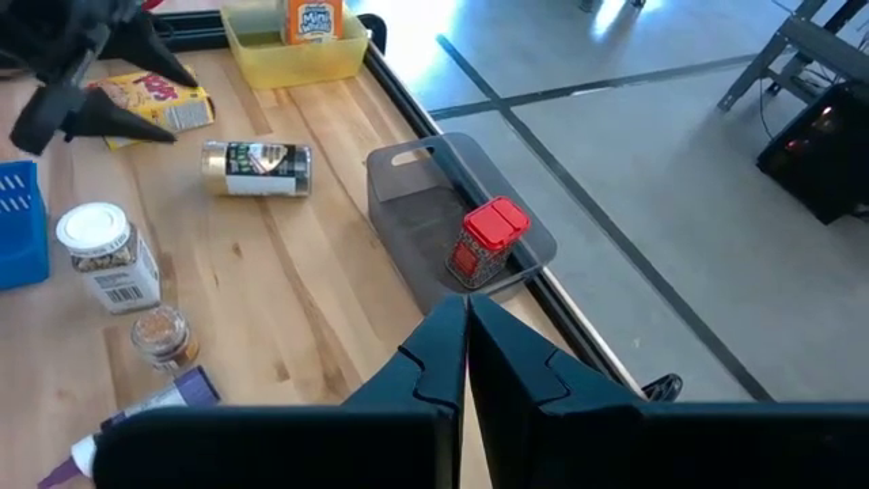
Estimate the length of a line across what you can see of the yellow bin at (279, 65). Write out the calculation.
Actual size ≈ 18.1 cm
Edge pixels: (231, 46), (365, 46)
Size in the image = 365 - 231 = 134 px
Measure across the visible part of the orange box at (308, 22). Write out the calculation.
Actual size ≈ 7.7 cm
Edge pixels: (284, 22), (341, 22)
Size in the image = 341 - 284 = 57 px
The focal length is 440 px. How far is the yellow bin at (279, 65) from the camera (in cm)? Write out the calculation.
Depth = focal length × actual size / size in the image = 440 × 18.1 / 134 = 59.4 cm
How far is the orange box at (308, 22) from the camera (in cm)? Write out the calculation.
Depth = focal length × actual size / size in the image = 440 × 7.7 / 57 = 59.4 cm
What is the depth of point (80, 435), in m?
0.341
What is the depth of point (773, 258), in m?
1.958
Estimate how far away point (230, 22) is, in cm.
62.7
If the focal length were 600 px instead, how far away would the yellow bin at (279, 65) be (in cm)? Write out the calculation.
Depth = focal length × actual size / size in the image = 600 × 18.1 / 134 = 81.0 cm
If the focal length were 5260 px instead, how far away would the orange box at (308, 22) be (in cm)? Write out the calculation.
Depth = focal length × actual size / size in the image = 5260 × 7.7 / 57 = 710.6 cm
